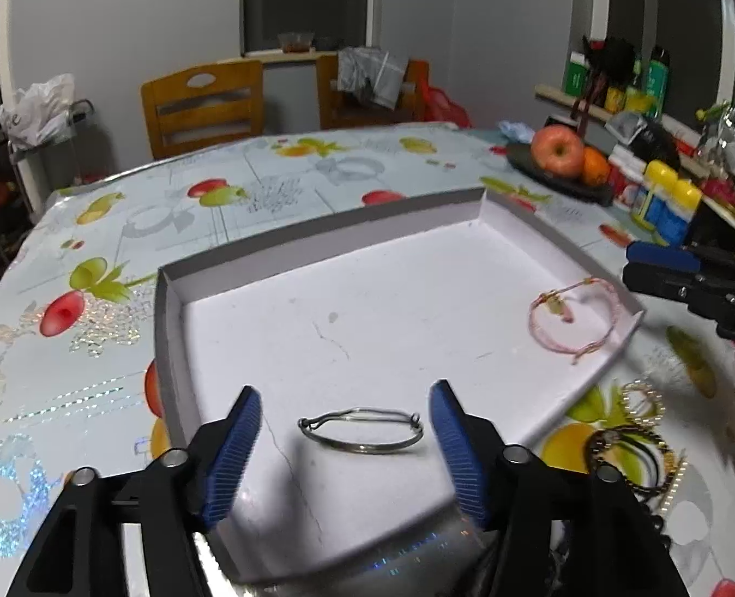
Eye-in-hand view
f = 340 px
distance camera the white tray near (x=173, y=329)
Tell me briefly.
=> Maybe 175 millimeters.
What depth does the camera see the spot at pixel (x=421, y=587) at? Tell me briefly.
=> Roughly 101 millimeters.
Determine whether the spot at pixel (x=292, y=102) is positioned at a distance of less than 600 millimeters from the camera. Write 1 for yes and 0 for no.
=> 0
So which is further, the spot at pixel (x=608, y=171) or the spot at pixel (x=291, y=124)? Tell me briefly.
=> The spot at pixel (x=291, y=124), by depth.
From this vantage point, how far off is the spot at pixel (x=161, y=133)? Tell me briefly.
=> Estimated at 873 millimeters.
